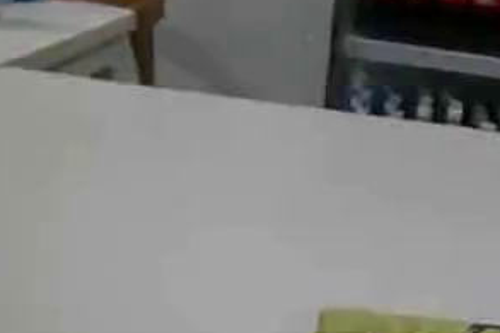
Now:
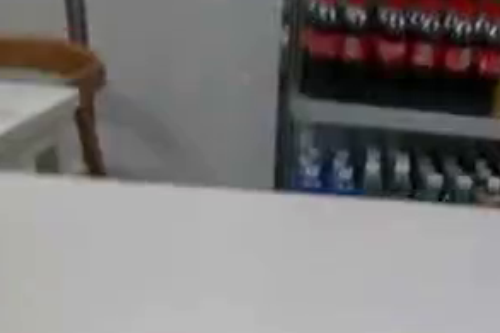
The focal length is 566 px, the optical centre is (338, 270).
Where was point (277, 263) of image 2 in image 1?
[307, 168]
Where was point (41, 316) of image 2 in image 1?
[77, 193]
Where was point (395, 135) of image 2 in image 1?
[449, 82]
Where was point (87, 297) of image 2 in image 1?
[121, 181]
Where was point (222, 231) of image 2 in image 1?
[257, 137]
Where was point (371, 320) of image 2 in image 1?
[392, 221]
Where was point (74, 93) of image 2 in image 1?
[130, 14]
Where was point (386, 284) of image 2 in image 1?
[413, 193]
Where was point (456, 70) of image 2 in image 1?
out of view
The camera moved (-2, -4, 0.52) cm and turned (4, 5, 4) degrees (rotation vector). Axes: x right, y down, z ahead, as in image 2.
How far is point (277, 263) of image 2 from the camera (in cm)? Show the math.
Match in image 1: (307, 168)
Lens distortion: small
With the camera's turn undone = (307, 168) rotated by (-4, -5, -4) degrees = (252, 212)
Shift in y = 212 − 263 = -51 px
Pixels from centre = 212 − 270 = -58 px
Depth = (focal length × move down − pixels from centre × move ahead) ÷ shift = (566 × (-4) − (-58) × 0.52) ÷ (-51) = (-2264 − (-30.16)) ÷ (-51) = -2233.84 ÷ (-51) = 43.8 cm
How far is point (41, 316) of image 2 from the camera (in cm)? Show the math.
Match in image 1: (77, 193)
Lens distortion: small
With the camera's turn undone = (77, 193) rotated by (-4, -5, -4) degrees = (13, 251)
Shift in y = 251 − 316 = -65 px
Pixels from centre = 251 − 270 = -19 px
Depth = (focal length × move down − pixels from centre × move ahead) ÷ shift = (566 × (-4) − (-19) × 0.52) ÷ (-65) = (-2264 − (-9.88)) ÷ (-65) = -2254.12 ÷ (-65) = 34.7 cm
